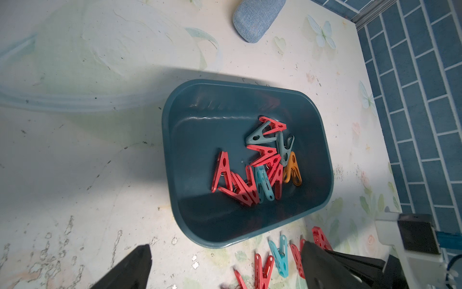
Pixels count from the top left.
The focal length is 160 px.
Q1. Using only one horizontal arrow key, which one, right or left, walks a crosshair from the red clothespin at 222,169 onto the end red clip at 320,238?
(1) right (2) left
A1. 1

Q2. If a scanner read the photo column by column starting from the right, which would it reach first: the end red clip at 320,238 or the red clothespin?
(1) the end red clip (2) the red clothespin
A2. 1

